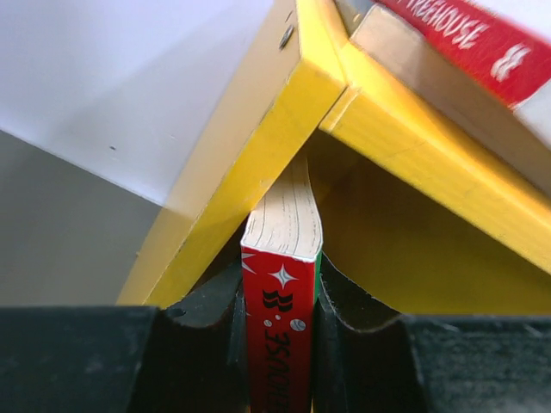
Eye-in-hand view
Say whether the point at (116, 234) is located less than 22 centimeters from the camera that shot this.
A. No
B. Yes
A. No
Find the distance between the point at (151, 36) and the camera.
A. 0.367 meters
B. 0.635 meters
A. 0.367 meters
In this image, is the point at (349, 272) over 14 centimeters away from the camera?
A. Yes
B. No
A. Yes
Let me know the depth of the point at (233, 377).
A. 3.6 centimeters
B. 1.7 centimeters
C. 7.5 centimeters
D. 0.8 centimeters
C. 7.5 centimeters
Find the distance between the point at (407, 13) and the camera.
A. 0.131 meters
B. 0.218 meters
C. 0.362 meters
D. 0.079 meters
A. 0.131 meters
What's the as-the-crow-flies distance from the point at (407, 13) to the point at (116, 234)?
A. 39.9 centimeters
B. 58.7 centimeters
A. 39.9 centimeters
